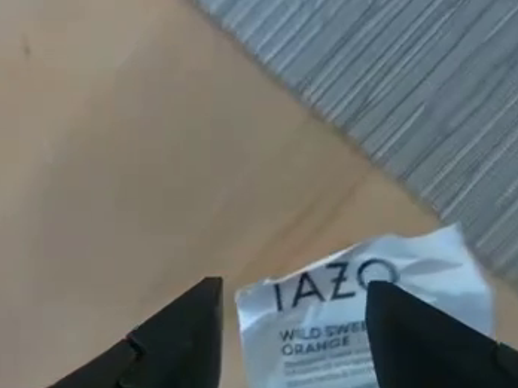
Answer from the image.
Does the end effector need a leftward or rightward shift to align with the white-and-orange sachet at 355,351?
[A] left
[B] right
[B]
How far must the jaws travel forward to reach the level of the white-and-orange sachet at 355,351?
1.0 cm
